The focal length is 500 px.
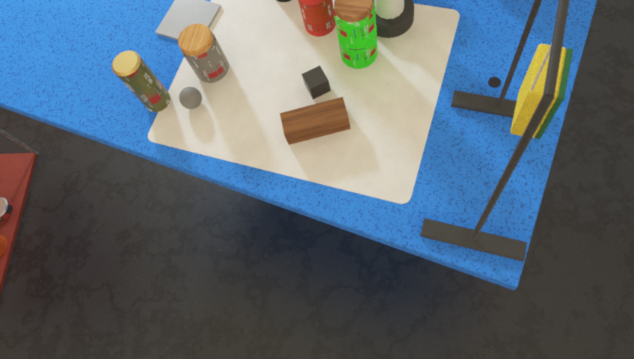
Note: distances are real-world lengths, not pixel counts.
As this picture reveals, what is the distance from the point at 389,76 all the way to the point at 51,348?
1.451 m

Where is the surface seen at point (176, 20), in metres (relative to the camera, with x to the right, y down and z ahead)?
(-0.295, -0.334, 1.051)

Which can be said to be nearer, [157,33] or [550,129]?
[550,129]

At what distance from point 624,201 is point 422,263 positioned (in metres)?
0.656

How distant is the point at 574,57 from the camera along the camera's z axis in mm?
893

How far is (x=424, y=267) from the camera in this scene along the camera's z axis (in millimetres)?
1574

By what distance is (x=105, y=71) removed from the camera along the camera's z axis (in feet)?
3.406

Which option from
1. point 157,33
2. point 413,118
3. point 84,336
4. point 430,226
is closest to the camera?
point 430,226

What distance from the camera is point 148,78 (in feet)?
2.943

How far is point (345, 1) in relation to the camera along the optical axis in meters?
0.827

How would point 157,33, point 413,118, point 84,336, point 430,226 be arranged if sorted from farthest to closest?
point 84,336 → point 157,33 → point 413,118 → point 430,226

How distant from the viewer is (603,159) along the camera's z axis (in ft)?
5.308

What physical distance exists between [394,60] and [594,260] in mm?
1008

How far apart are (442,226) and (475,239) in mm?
53

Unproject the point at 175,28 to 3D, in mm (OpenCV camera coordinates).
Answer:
(-296, -316, 1044)

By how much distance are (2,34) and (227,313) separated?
0.993 meters

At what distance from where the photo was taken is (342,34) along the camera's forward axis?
865 millimetres

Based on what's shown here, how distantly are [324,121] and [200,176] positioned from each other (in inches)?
9.97

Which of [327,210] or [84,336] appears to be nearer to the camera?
[327,210]

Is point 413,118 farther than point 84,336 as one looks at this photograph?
No

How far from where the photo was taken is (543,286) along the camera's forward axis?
1502mm

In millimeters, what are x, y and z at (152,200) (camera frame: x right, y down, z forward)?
(-595, 77, 1803)

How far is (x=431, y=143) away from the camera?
871 mm
